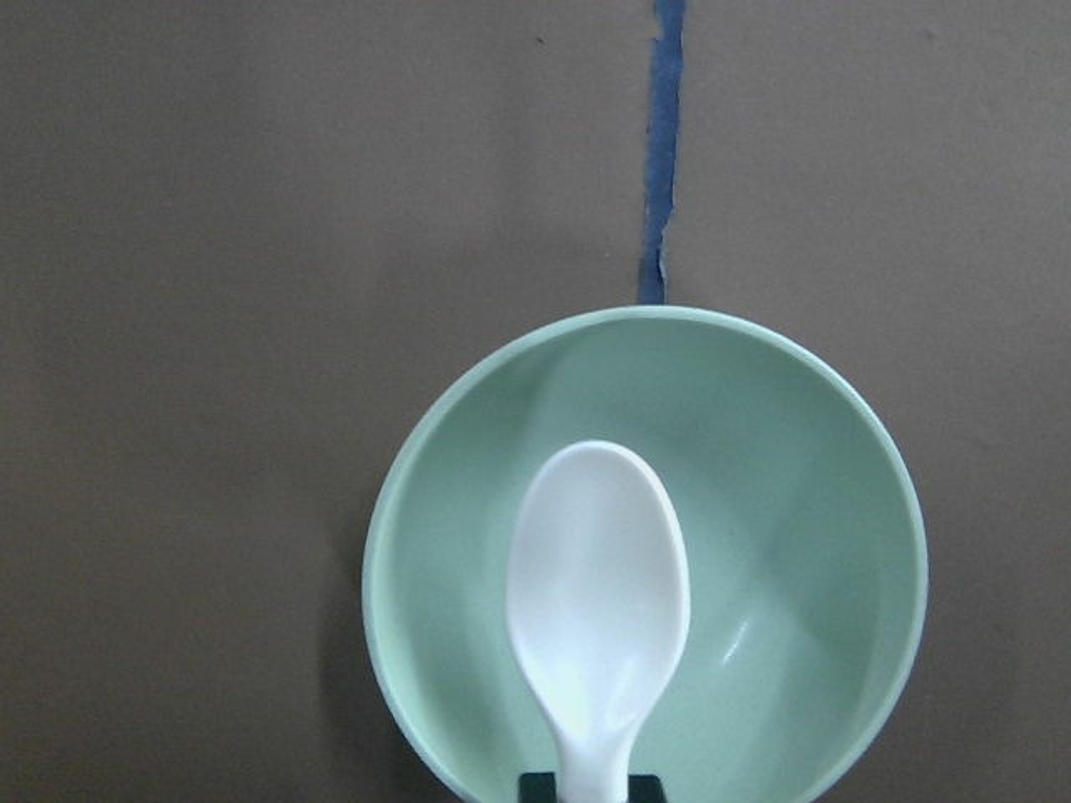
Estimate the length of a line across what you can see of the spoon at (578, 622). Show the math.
Real size ≈ 3.8 cm
Edges: (507, 622), (688, 622)
Size in pixels = 688 − 507 = 181 px
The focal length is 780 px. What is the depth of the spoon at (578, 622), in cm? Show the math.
Distance = focal length × real size / size in pixels = 780 × 3.8 / 181 = 16.4 cm
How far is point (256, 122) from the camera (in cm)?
22.8
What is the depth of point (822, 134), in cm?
23.4
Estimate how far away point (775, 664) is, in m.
0.22
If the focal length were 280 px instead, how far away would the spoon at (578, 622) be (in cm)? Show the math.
Distance = focal length × real size / size in pixels = 280 × 3.8 / 181 = 5.9 cm
